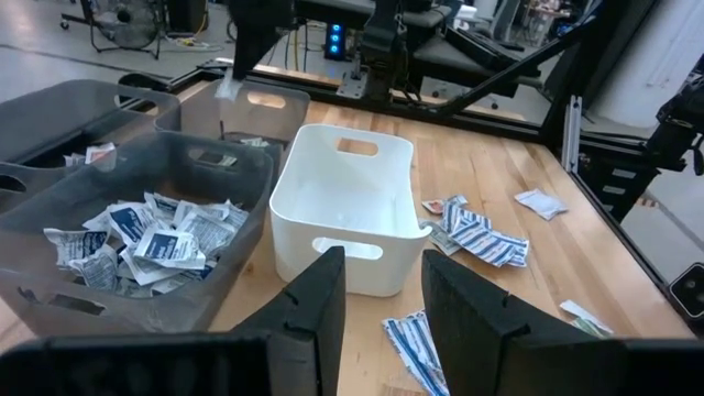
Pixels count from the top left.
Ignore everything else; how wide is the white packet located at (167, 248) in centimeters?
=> 5
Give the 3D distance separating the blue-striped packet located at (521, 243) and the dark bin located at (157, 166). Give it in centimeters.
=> 38
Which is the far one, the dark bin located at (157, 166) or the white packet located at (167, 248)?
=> dark bin
